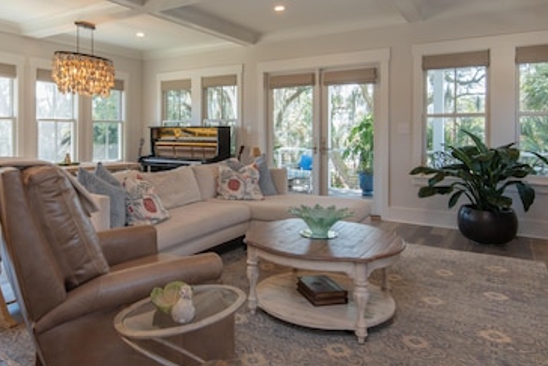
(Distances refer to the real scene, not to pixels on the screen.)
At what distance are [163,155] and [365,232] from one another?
4776 mm

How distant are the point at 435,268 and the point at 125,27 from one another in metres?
4.89

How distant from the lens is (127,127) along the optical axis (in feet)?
23.9

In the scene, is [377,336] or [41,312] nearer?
[41,312]

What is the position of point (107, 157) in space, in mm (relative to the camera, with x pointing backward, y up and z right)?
(-7087, 457, -2952)

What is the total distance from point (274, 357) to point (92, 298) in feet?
3.59

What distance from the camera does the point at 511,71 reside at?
508cm

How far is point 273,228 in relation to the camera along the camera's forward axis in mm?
3172

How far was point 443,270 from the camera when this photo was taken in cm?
381

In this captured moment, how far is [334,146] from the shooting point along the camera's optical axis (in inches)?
247

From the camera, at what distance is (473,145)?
17.8 ft

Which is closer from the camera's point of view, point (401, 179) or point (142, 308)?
point (142, 308)

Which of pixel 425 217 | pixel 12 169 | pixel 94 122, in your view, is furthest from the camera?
pixel 94 122

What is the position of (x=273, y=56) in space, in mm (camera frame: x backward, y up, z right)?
(-6388, 1977, -34)

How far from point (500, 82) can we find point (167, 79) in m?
5.06

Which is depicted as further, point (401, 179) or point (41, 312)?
point (401, 179)

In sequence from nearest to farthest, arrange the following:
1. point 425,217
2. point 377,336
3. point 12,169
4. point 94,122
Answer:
point 12,169
point 377,336
point 425,217
point 94,122

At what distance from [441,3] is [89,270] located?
4991 mm

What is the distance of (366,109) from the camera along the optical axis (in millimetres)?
5975

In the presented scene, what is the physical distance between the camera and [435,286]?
3.41 metres

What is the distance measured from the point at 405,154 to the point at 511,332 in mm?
3218

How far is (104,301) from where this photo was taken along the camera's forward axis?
158 cm

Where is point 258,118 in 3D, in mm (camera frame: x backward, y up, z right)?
(-6573, 1040, -277)
